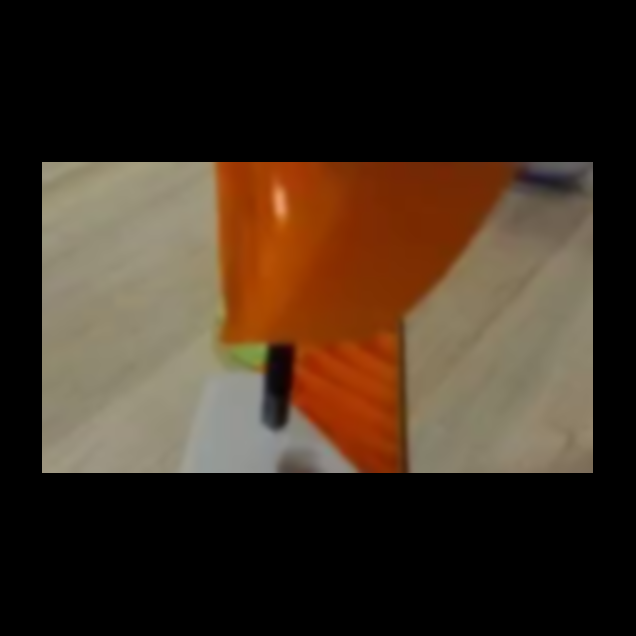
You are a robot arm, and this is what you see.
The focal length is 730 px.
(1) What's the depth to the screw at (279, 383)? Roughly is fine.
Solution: About 6 in
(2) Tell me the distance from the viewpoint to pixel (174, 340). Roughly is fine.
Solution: About 17 in
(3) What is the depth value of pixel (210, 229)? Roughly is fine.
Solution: About 21 in
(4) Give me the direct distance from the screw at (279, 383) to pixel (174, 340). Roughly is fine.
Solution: About 12 in
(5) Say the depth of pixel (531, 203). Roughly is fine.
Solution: About 21 in
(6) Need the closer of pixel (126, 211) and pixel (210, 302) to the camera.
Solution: Pixel (210, 302)
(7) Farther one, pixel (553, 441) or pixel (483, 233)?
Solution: Pixel (483, 233)
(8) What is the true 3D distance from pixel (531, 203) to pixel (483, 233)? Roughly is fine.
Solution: About 2 in
